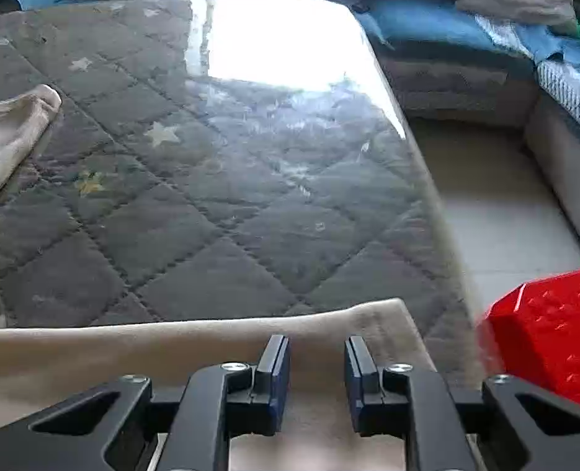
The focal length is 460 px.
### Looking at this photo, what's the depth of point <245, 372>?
10.5 centimeters.

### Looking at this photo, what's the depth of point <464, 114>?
148.9 centimeters.

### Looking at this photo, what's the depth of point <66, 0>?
135.3 centimeters.

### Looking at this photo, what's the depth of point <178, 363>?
16.3 centimeters.

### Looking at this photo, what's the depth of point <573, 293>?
48.1 centimeters.

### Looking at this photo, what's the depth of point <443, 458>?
6.1 centimeters.

